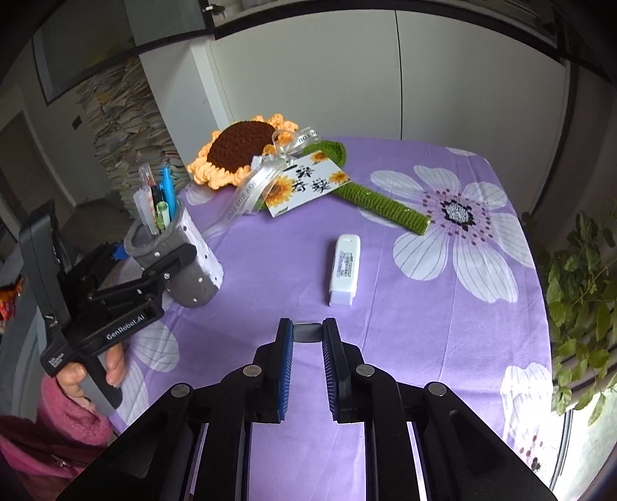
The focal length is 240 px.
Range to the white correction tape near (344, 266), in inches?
From where the picture was taken, the white correction tape near (344, 266) is about 8.7 in away.
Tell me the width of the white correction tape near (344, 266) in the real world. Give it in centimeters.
The white correction tape near (344, 266) is approximately 2.4 cm in width.
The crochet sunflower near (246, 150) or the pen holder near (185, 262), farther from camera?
Of the crochet sunflower near (246, 150) and the pen holder near (185, 262), the one farther from the camera is the crochet sunflower.
